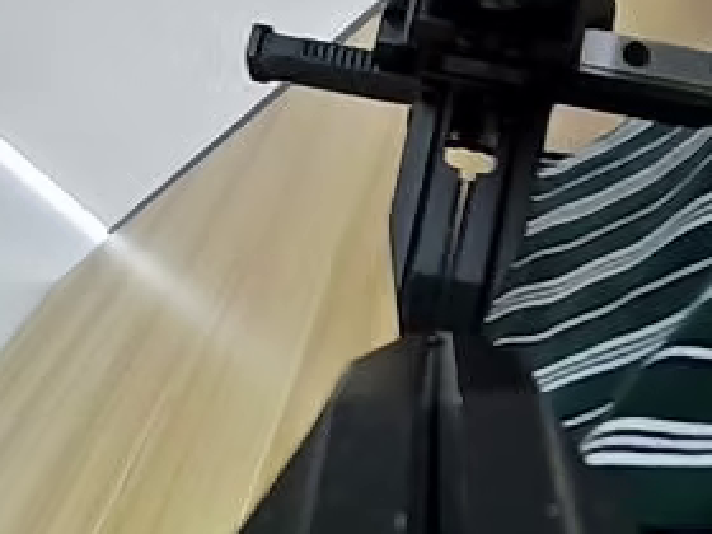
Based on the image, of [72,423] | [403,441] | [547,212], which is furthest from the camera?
[72,423]

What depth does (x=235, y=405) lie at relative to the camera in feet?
1.27

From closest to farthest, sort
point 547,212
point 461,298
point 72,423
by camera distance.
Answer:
1. point 461,298
2. point 547,212
3. point 72,423

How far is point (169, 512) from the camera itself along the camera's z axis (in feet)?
1.15

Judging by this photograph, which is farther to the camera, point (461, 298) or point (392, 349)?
point (461, 298)

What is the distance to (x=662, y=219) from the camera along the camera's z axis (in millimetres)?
228

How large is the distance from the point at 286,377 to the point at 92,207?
70.7 centimetres

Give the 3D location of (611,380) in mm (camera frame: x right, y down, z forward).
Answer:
(68, 30, 199)

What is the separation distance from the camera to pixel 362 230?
1.409 ft

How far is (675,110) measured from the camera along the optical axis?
0.19 m

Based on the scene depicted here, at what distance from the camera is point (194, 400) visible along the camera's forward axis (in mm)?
425

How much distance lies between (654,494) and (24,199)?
904mm

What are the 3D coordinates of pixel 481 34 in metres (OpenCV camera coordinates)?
(0.030, -0.055, 0.178)

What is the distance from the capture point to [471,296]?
18.9 cm

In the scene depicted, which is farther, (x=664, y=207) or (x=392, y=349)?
(x=664, y=207)

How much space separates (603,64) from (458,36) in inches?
1.46

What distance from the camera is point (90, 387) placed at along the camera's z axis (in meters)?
0.57

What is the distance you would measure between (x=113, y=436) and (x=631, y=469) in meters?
0.37

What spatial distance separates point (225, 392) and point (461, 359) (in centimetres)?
33.5

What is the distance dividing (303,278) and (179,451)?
4.47 inches

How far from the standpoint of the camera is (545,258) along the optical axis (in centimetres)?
26.2

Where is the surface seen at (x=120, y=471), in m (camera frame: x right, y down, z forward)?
(-0.124, 0.109, 0.423)
